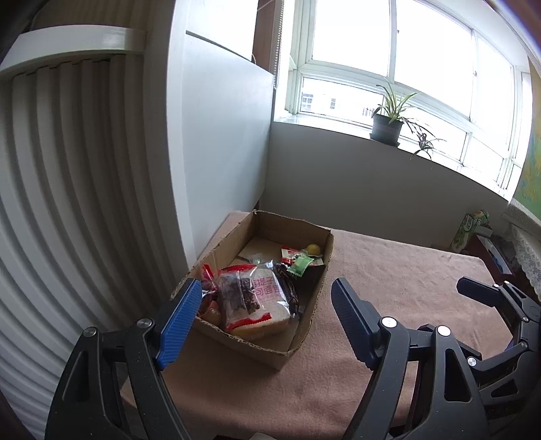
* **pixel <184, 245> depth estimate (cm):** 31.6
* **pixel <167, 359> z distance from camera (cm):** 6.2
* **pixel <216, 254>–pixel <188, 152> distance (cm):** 16.5
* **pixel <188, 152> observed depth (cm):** 28.6
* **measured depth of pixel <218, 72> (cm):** 29.5
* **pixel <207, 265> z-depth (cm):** 28.5
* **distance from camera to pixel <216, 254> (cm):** 32.2
